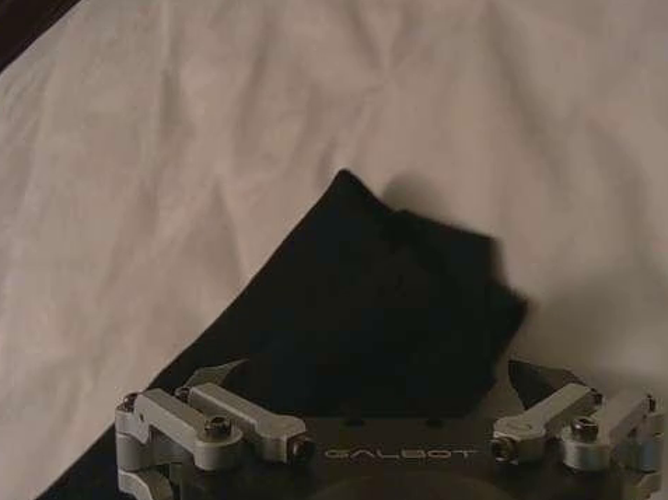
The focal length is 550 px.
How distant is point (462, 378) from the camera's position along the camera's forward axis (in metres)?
0.23

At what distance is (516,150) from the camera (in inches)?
10.84

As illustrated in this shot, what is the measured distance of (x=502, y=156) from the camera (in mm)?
279

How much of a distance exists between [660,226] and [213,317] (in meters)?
0.26

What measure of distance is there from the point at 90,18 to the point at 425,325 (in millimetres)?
1118

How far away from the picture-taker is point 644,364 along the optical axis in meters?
0.20

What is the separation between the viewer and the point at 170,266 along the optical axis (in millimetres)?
439

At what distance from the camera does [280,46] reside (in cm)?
50.4

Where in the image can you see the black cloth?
(376, 299)

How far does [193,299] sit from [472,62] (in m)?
0.24

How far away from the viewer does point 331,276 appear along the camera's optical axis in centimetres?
29.5

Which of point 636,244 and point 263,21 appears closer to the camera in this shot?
point 636,244

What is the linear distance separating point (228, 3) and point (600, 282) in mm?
538

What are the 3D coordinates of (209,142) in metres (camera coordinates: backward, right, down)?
(-0.502, -0.113, -0.098)

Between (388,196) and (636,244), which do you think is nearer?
(636,244)

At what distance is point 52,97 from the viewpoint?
93.1cm

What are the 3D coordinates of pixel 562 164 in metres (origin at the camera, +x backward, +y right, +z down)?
(-0.255, 0.109, -0.041)

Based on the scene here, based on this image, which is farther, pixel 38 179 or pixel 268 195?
pixel 38 179
